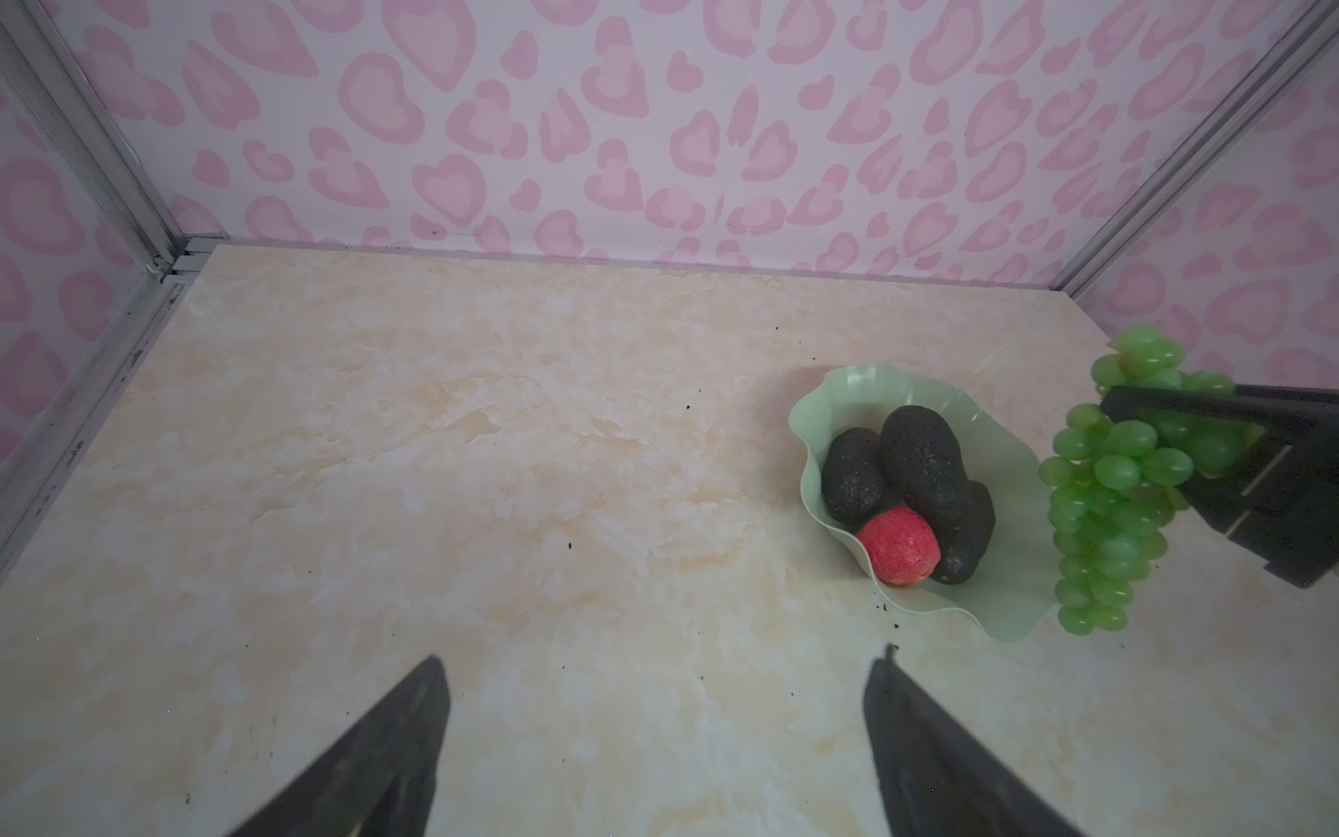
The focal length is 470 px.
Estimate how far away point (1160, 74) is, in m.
0.531
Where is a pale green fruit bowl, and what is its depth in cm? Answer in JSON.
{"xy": [1006, 597], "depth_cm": 33.8}
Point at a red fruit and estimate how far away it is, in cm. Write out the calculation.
Location: (899, 542)
Edge pixels: (871, 561), (932, 533)
Size in the image = sqrt((932 - 871)^2 + (561 - 533)^2) = 67 px
Actual size ≈ 4.9 cm
Depth = focal length * actual size / size in the image = 470 * 4.9 / 67 = 34.4 cm
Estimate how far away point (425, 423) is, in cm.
39.8
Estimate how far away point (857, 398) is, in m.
0.438
